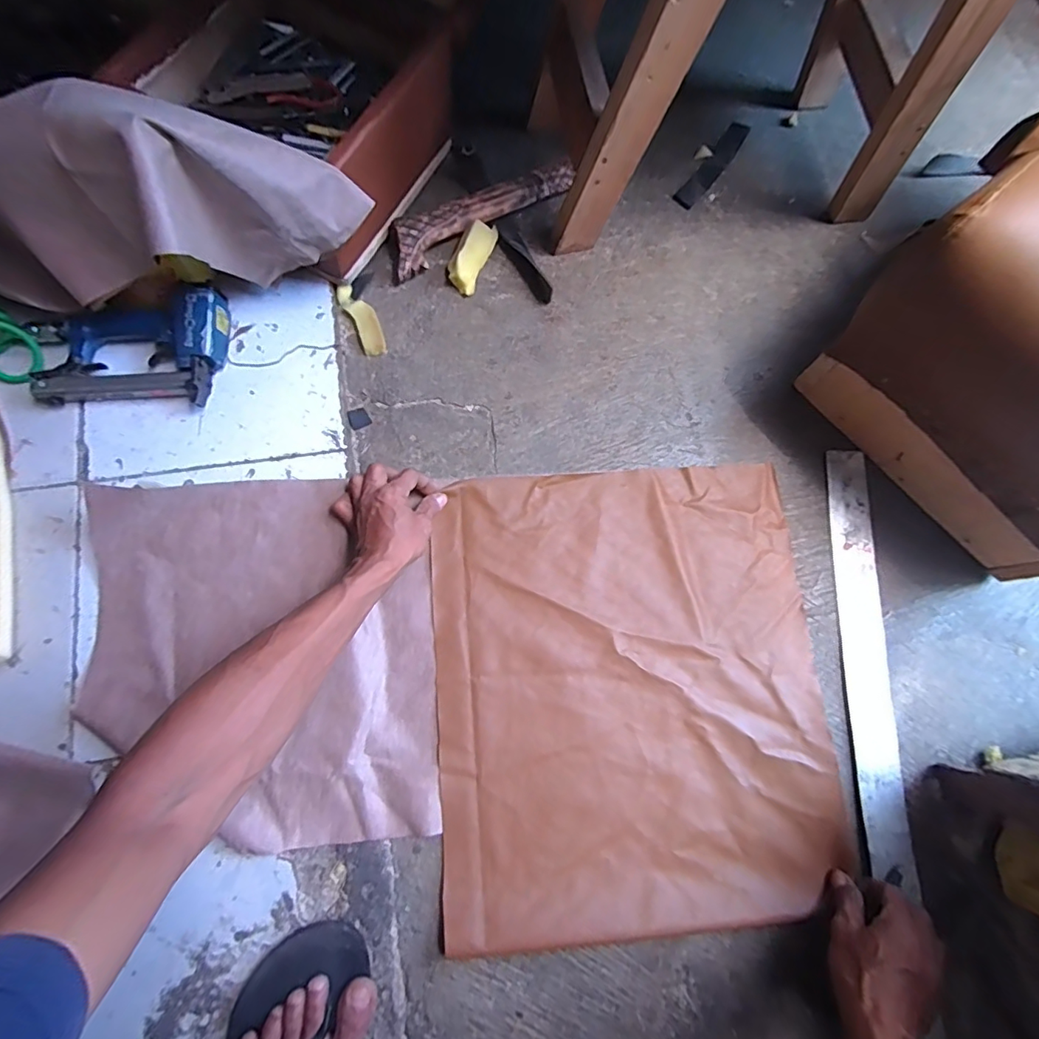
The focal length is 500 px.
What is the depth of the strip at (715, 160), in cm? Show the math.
Edge pixels: (746, 124), (680, 206)
Physical span ≈ 15.1 cm
Span in pixels = sqrt((746 - 680)^2 + (206 - 124)^2) = 105 px
Distance = focal length * physical span / span in pixels = 500 * 15.1 / 105 = 71.9 cm
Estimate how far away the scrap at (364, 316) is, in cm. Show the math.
Edge pixels: (344, 284), (381, 355)
Physical span ≈ 10.4 cm
Span in pixels = sqrt((381 - 344)^2 + (355 - 284)^2) = 80 px
Distance = focal length * physical span / span in pixels = 500 * 10.4 / 80 = 65.0 cm
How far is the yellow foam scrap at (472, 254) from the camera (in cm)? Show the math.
Edge pixels: (486, 223), (456, 289)
Physical span ≈ 9.5 cm
Span in pixels = sqrt((486 - 456)^2 + (289 - 223)^2) = 72 px
Distance = focal length * physical span / span in pixels = 500 * 9.5 / 72 = 66.0 cm
